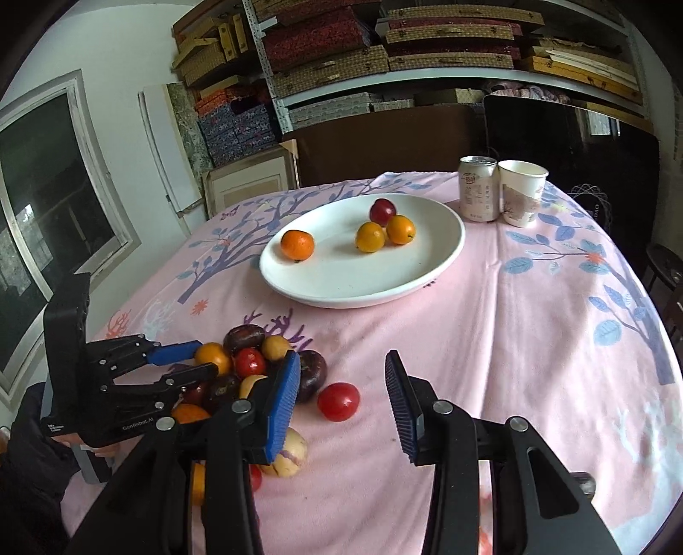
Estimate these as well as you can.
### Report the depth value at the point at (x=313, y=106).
Roughly 100.9 cm

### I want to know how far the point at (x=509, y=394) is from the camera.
Roughly 15.1 cm

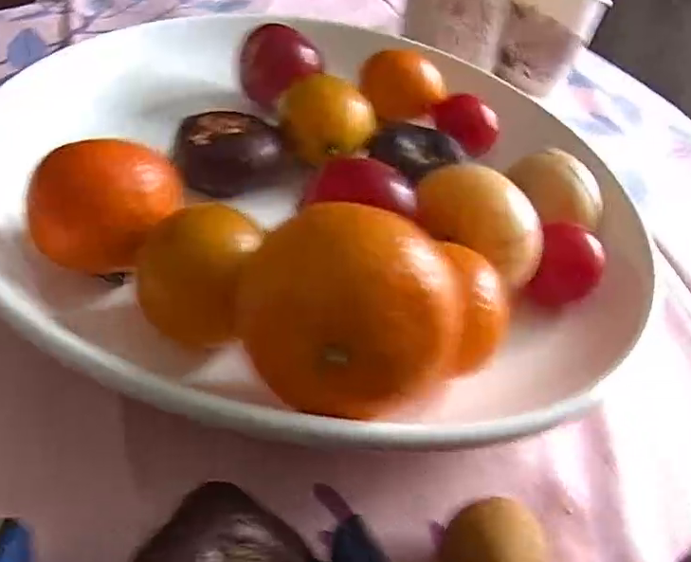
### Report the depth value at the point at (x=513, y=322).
Roughly 18.9 cm

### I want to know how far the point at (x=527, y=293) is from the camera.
Roughly 19.1 cm

